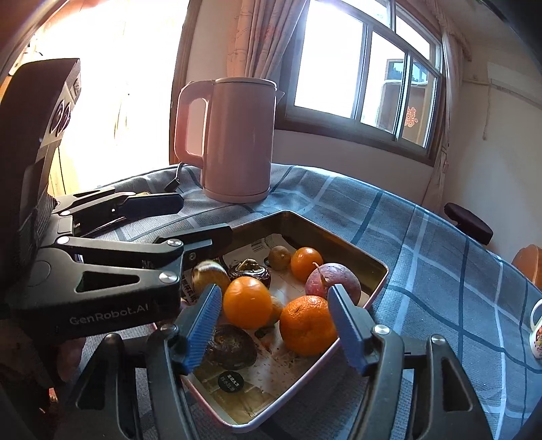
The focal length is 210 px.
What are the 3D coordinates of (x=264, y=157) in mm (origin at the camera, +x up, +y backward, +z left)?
(139, -367, 16)

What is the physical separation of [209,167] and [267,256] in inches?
8.46

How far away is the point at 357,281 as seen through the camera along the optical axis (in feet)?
0.551

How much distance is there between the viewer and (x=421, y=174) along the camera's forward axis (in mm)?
1676

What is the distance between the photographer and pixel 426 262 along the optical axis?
26.5 centimetres

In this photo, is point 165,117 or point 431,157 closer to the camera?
point 165,117

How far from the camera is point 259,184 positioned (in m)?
0.384

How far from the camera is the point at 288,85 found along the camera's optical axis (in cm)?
91.8

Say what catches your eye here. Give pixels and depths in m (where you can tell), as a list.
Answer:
- pink kettle (234, 139): 0.329 m
- purple passion fruit (332, 279)
- metal tray (336, 240): 0.223 m

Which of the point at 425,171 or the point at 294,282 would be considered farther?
the point at 425,171

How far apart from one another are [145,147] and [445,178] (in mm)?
2751

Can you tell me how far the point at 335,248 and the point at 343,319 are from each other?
145 mm

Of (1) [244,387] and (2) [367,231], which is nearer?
(1) [244,387]

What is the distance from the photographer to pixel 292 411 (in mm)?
106

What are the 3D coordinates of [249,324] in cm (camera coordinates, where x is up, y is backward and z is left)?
(-6.7, -14.2, 1.7)

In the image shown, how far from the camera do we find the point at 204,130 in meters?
0.342

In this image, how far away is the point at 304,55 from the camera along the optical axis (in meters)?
0.894

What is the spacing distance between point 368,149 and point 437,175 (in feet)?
3.672
